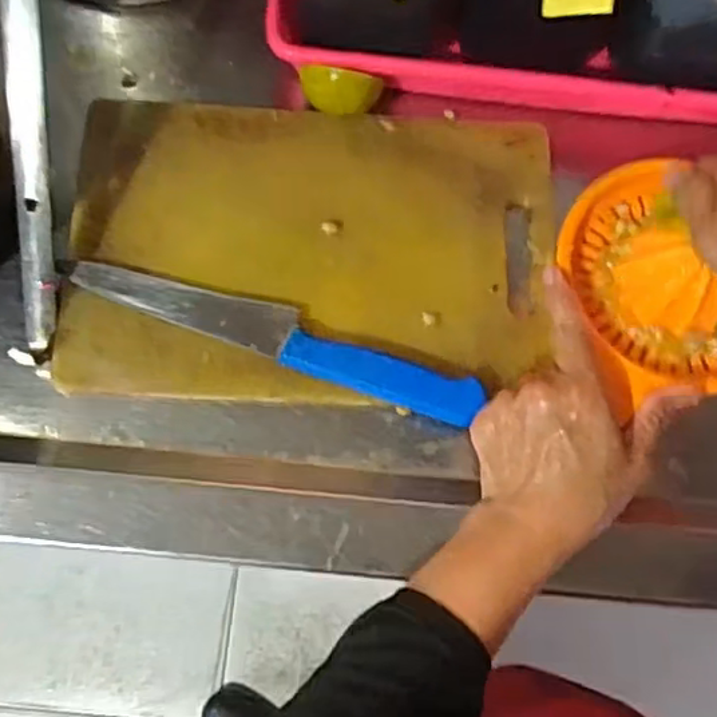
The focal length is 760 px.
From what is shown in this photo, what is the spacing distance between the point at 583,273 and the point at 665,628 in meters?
1.039

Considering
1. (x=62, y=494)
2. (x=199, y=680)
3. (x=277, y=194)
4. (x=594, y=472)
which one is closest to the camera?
(x=594, y=472)

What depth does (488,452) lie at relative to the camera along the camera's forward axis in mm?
398

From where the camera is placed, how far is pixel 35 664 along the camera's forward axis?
3.870 feet

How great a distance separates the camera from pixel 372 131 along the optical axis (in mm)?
482

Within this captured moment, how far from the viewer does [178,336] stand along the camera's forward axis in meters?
0.441

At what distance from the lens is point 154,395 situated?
1.447 feet

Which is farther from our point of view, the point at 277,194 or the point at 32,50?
the point at 277,194

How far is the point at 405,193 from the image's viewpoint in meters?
0.473

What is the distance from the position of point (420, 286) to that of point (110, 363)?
187 mm

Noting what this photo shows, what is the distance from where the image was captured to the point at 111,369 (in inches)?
17.36

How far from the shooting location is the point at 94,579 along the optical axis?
1212mm

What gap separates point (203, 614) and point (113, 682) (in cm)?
17.1

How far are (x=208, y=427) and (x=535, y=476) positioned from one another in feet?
0.611

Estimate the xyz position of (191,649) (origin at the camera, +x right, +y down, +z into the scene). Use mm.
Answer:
(-266, 465, 1221)

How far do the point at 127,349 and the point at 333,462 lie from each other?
0.136 m

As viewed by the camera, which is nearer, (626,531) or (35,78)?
(35,78)

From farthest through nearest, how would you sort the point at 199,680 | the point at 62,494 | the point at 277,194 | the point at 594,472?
the point at 199,680 > the point at 277,194 > the point at 62,494 > the point at 594,472

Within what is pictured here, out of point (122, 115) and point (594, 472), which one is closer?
point (594, 472)

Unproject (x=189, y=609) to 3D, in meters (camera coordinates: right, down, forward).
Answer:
(-0.273, 0.404, 1.230)

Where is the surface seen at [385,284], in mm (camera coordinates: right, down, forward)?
(16, -44, 457)

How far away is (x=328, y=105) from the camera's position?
47.3 centimetres

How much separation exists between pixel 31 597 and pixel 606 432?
1.095 meters
